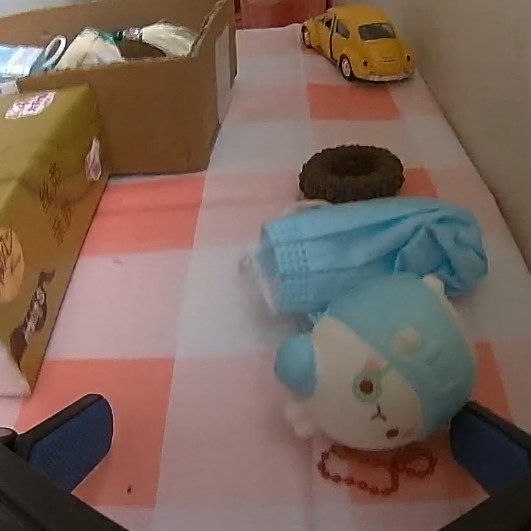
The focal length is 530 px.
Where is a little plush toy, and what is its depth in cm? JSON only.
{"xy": [374, 359], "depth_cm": 12.6}
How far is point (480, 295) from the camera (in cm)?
19.3
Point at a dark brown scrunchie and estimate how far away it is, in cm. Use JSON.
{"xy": [351, 173], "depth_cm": 23.2}
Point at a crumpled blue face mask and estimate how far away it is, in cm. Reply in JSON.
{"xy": [371, 249], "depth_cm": 16.8}
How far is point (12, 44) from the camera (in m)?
0.330
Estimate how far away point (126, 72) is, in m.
0.217
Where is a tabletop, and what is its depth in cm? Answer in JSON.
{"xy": [132, 369], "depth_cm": 17.4}
